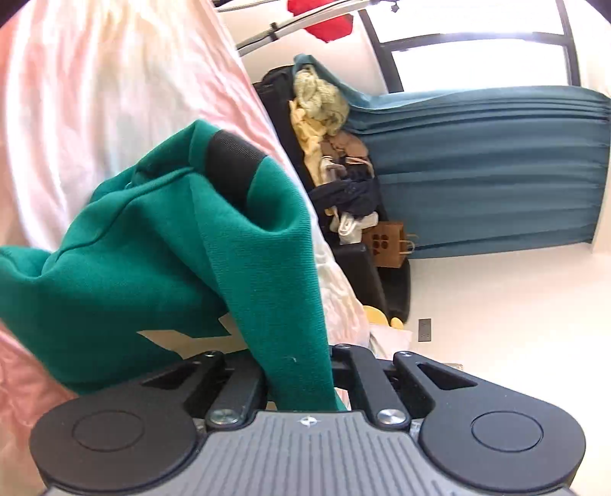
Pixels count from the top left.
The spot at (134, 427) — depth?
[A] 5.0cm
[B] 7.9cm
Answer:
[A]
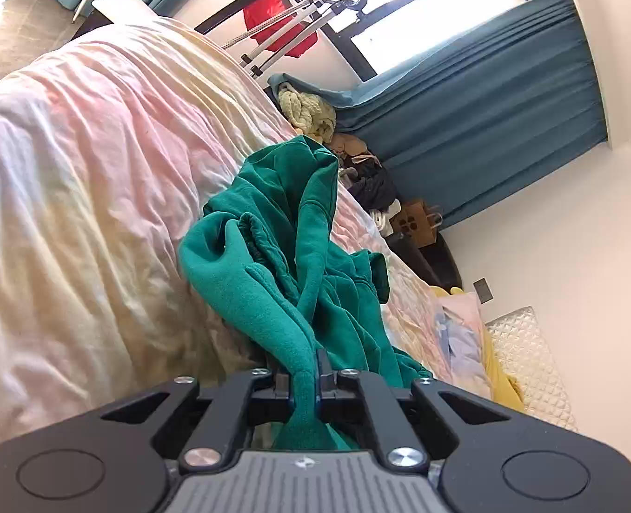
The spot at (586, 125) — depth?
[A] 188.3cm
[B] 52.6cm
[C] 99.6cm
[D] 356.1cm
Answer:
[A]
